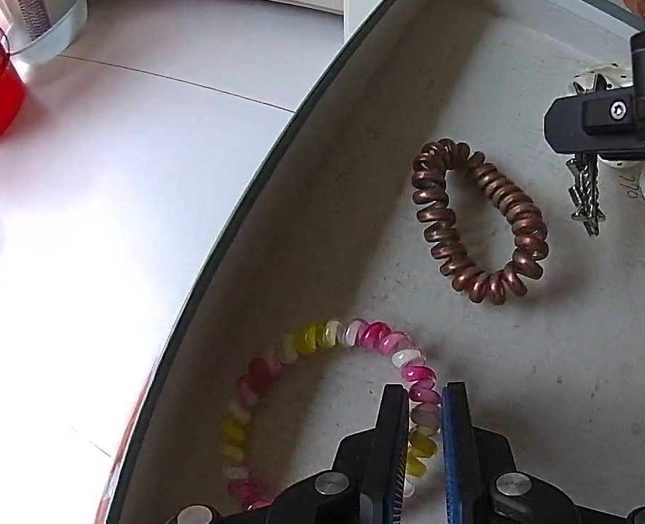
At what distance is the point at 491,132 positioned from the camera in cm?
16.6

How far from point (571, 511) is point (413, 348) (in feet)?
0.253

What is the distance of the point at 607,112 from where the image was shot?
9.9cm

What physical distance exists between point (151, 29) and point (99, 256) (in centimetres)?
65.2

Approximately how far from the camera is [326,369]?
13.9 centimetres

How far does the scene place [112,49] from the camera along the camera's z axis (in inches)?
41.34

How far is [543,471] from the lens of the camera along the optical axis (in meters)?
0.121

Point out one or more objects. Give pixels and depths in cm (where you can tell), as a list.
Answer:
- tray (387, 78): 17.9 cm
- multicolored coil tie (323, 411)

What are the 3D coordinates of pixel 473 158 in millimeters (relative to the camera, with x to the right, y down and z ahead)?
(53, -38, 151)

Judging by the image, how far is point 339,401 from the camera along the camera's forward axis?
13.6cm

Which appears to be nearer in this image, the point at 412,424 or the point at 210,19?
the point at 412,424

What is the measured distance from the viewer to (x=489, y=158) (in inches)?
6.38

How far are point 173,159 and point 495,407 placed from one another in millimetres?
887

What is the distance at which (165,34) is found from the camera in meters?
1.030

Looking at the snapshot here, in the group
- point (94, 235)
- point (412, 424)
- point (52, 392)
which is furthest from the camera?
point (94, 235)

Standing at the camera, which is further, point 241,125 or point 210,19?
point 210,19

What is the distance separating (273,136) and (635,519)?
0.888 m

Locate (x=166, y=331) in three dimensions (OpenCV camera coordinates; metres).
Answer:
(-0.287, 0.120, 0.768)
